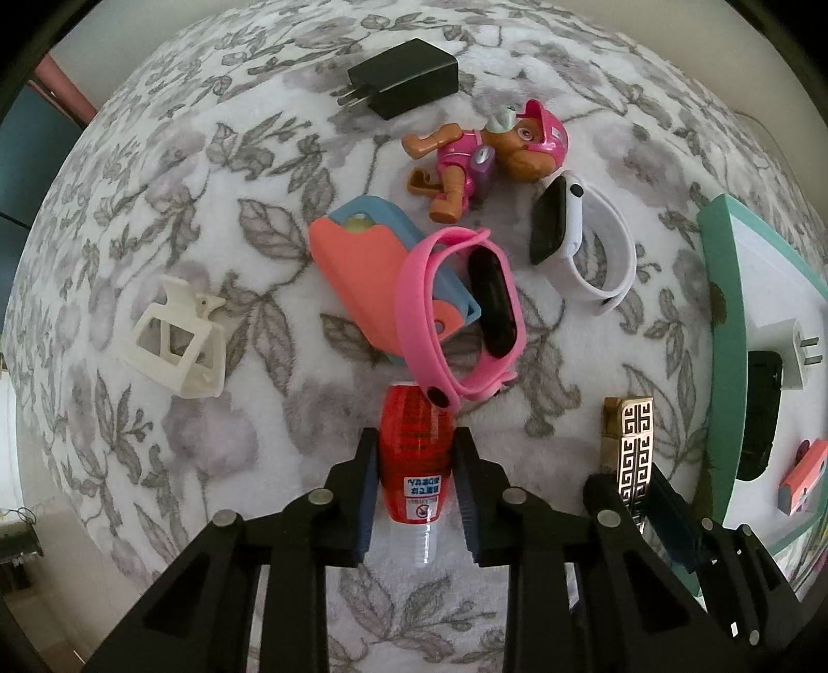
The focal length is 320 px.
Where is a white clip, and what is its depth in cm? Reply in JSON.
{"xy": [185, 370], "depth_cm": 10.6}
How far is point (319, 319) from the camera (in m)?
0.133
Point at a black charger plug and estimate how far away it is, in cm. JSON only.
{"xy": [398, 83], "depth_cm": 12.0}
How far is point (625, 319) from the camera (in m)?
0.126
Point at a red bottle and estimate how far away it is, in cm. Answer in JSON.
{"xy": [415, 430], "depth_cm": 10.6}
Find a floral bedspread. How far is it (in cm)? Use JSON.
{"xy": [205, 169], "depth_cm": 14.8}
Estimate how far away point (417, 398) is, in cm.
10.9
